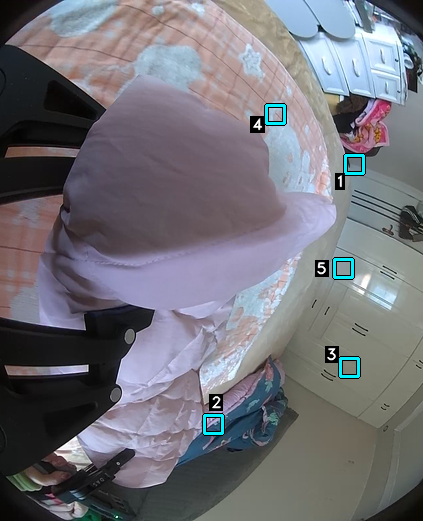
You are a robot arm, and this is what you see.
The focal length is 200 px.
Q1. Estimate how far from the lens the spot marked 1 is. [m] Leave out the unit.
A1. 2.36

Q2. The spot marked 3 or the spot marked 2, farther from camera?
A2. spot marked 3

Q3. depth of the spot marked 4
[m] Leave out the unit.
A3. 0.29

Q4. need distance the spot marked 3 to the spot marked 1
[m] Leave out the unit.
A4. 3.01

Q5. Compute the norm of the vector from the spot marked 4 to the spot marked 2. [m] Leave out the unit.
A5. 1.20

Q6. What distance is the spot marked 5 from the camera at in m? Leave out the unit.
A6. 2.13

